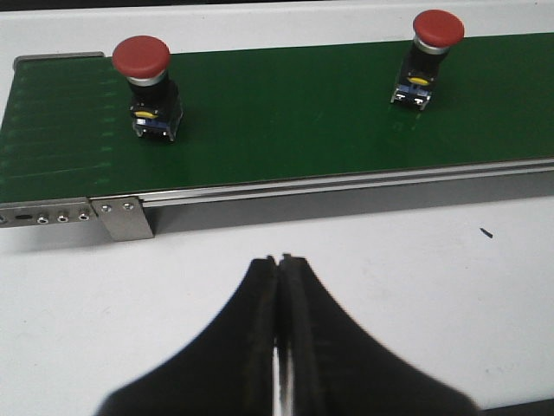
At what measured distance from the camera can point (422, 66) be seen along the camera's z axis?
33.4cm

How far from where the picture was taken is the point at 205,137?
1.129 ft

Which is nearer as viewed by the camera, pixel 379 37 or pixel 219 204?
pixel 219 204

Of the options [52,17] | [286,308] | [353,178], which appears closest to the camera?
[286,308]

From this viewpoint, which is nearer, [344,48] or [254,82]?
[254,82]

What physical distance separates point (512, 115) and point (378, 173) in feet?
0.454

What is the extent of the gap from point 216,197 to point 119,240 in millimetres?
104

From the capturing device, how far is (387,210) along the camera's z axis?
1.301 feet

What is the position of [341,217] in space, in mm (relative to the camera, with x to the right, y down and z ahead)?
(59, 27, 390)

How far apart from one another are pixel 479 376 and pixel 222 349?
0.319 m

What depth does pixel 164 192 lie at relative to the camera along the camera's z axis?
1.040ft

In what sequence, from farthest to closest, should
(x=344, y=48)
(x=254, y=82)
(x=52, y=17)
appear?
(x=52, y=17)
(x=344, y=48)
(x=254, y=82)

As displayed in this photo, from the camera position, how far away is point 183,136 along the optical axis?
0.344 meters

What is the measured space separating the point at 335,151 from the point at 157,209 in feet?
0.553

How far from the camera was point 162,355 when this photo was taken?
32.3 centimetres

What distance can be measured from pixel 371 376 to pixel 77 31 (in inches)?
21.58

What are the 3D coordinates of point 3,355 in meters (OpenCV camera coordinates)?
(-0.204, 0.124, 0.317)

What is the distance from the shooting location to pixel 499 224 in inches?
15.49

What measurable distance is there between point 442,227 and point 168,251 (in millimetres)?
246

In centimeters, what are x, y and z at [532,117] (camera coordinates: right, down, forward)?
(22.0, -6.1, 36.9)

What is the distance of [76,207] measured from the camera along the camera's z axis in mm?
309

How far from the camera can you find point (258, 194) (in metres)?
0.333

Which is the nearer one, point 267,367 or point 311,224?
point 267,367
